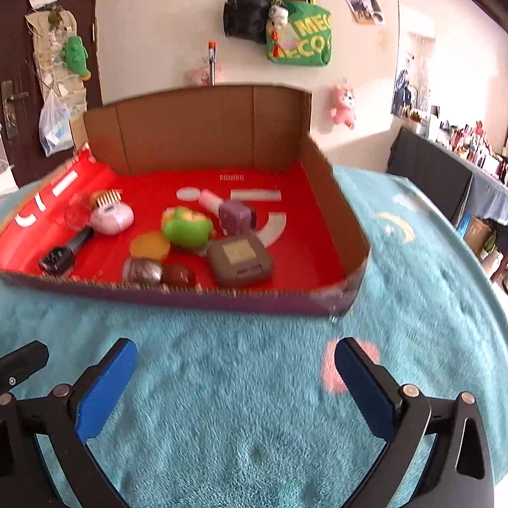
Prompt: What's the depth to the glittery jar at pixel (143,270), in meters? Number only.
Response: 0.173

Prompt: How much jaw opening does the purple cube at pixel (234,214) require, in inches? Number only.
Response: 1.4

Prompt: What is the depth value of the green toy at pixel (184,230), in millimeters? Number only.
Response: 199

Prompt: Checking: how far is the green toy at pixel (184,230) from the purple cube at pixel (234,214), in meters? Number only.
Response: 0.047

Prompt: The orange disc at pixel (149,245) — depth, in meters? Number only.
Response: 0.203

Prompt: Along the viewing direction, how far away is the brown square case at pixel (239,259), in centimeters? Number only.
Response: 18.9

